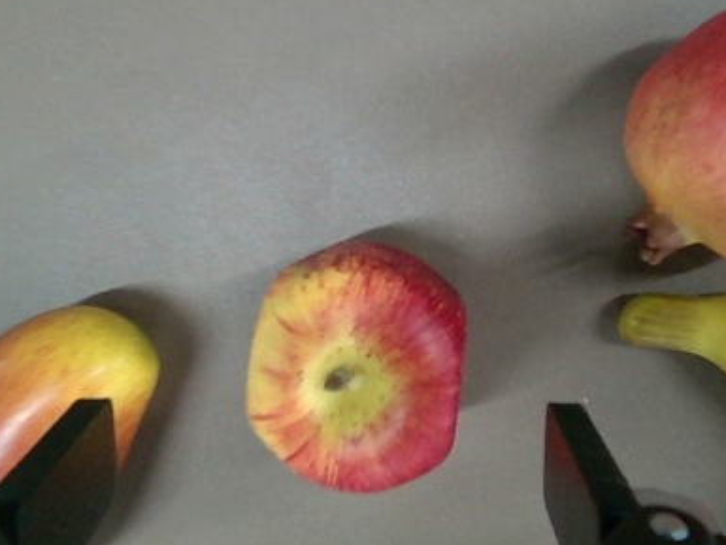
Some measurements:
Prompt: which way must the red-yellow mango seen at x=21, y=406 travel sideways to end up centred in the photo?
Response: Right

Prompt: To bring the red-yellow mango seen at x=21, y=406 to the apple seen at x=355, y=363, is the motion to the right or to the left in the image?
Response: Right

